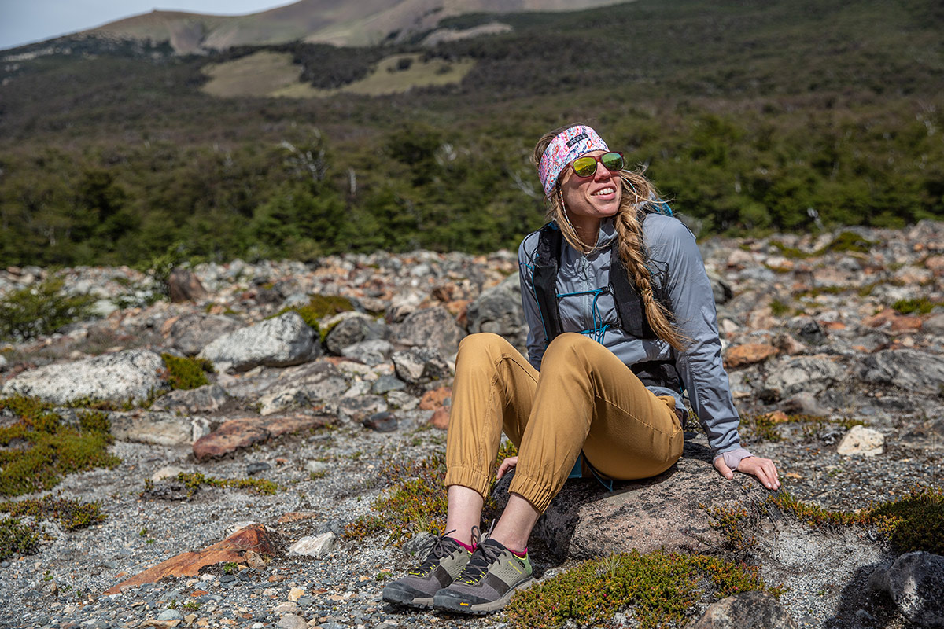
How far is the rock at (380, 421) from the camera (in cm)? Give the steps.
Edge pixels: (362, 423), (397, 421)
Physical size ~ 30.8 cm
Size in pixels = sqrt((397 - 362)**2 + (423 - 421)**2) = 35 px
Focal length ~ 650 px
Distance from the camera = focal length * physical size / size in pixels = 650 * 30.8 / 35 = 572.0 cm
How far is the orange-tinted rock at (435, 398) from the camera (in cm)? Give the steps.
Edge pixels: (418, 404), (451, 394)
Physical size ~ 33.5 cm
Size in pixels = sqrt((451 - 418)**2 + (404 - 394)**2) = 34 px
Distance from the camera = focal length * physical size / size in pixels = 650 * 33.5 / 34 = 640.4 cm
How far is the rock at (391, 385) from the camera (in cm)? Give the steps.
Edge pixels: (371, 391), (406, 384)
Physical size ~ 37.8 cm
Size in pixels = sqrt((406 - 371)**2 + (391 - 384)**2) = 36 px
Distance from the camera = focal length * physical size / size in pixels = 650 * 37.8 / 36 = 682.5 cm
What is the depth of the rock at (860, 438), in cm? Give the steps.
Edge pixels: (837, 447), (883, 449)
Physical size ~ 29.2 cm
Size in pixels = sqrt((883 - 837)**2 + (449 - 447)**2) = 46 px
Distance from the camera = focal length * physical size / size in pixels = 650 * 29.2 / 46 = 412.6 cm
